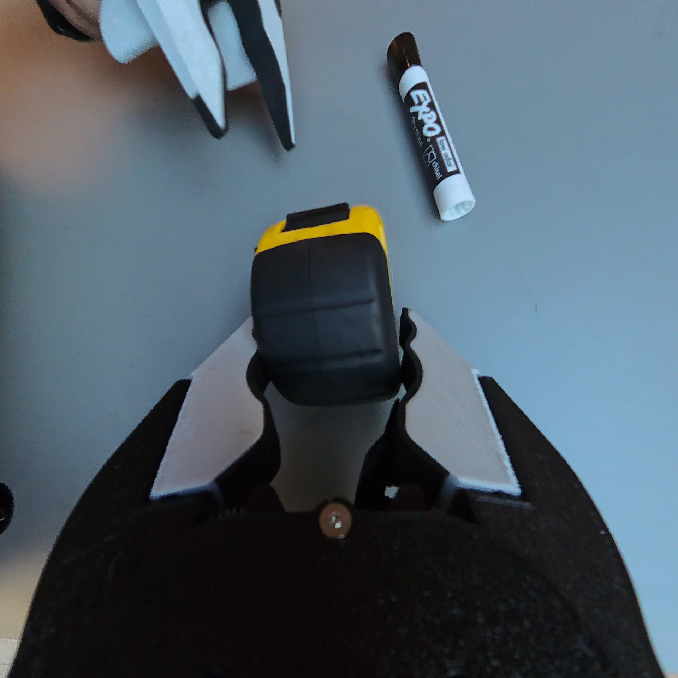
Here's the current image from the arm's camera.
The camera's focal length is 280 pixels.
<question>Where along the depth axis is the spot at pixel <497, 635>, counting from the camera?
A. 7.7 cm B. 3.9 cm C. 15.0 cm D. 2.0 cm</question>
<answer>B. 3.9 cm</answer>
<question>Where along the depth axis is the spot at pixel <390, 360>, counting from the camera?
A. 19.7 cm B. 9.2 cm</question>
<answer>B. 9.2 cm</answer>
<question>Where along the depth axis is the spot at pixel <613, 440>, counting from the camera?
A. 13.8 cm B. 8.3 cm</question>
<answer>A. 13.8 cm</answer>
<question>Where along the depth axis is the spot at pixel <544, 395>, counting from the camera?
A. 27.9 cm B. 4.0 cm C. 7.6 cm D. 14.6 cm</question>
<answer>D. 14.6 cm</answer>
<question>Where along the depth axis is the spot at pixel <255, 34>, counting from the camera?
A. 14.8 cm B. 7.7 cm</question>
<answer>A. 14.8 cm</answer>
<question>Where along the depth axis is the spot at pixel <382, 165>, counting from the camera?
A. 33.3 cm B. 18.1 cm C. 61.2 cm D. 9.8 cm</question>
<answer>B. 18.1 cm</answer>
